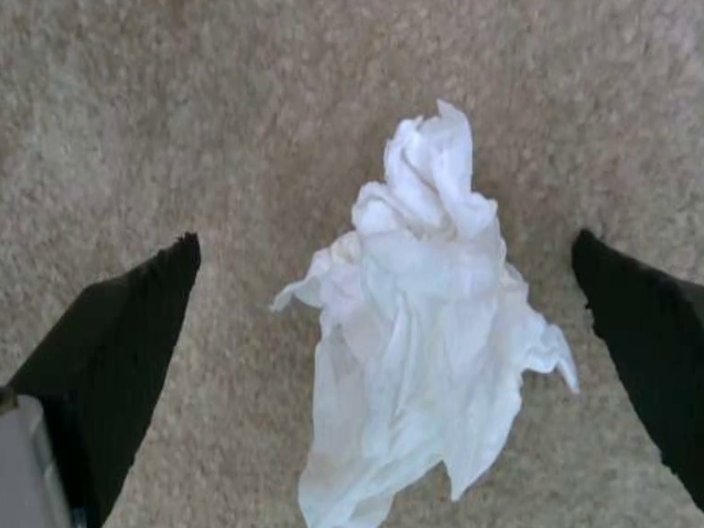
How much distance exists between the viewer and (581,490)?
0.124 meters

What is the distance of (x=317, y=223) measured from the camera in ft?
0.437

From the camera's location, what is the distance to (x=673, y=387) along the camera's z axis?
0.278 ft

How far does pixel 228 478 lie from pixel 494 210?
0.367ft

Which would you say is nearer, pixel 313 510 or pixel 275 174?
pixel 313 510

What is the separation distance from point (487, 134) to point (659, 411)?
0.061 m

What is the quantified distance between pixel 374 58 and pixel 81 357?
89mm

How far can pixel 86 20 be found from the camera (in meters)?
0.144

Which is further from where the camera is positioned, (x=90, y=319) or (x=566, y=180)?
(x=566, y=180)

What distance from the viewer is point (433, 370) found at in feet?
0.302

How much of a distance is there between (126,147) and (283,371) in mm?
77

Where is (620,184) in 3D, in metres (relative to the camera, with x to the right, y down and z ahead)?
(0.067, -0.015, 0.112)

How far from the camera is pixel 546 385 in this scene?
0.402ft

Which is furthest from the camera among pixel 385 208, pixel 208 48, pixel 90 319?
pixel 208 48

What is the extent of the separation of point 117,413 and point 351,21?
93 millimetres

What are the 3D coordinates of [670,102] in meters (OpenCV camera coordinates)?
(0.077, -0.029, 0.107)

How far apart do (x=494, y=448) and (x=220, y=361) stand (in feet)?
0.293

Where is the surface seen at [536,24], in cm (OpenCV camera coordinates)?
(4.7, -4.6, 11.2)

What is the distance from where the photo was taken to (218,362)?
5.84 inches

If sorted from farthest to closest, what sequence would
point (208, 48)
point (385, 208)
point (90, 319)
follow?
point (208, 48), point (385, 208), point (90, 319)

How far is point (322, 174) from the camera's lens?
13.1cm

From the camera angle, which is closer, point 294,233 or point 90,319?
point 90,319

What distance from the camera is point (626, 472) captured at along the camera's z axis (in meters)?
0.121
